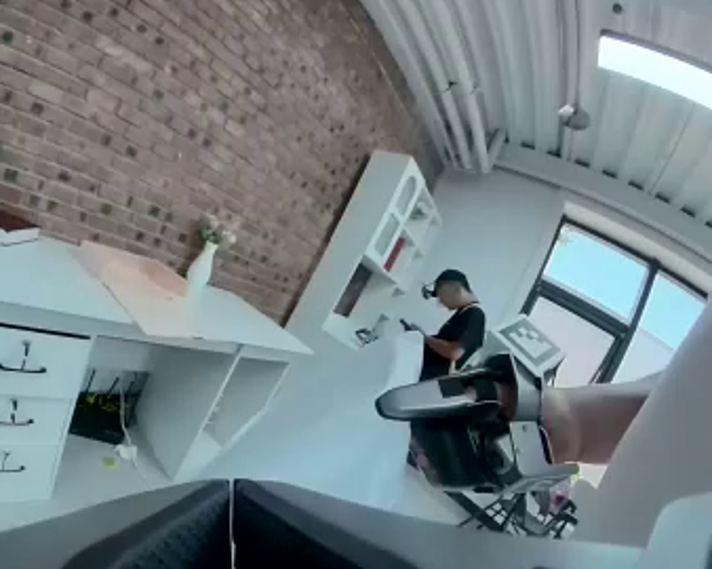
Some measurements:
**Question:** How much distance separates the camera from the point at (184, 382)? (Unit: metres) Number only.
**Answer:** 1.15

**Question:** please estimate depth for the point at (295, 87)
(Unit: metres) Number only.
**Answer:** 1.58

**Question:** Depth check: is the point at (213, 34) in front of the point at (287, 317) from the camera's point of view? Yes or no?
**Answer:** Yes.

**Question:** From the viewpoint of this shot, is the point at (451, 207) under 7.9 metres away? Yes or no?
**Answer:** Yes.

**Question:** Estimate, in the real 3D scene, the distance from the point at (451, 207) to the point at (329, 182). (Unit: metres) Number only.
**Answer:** 1.81

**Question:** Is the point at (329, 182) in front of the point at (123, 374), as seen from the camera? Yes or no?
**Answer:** No.

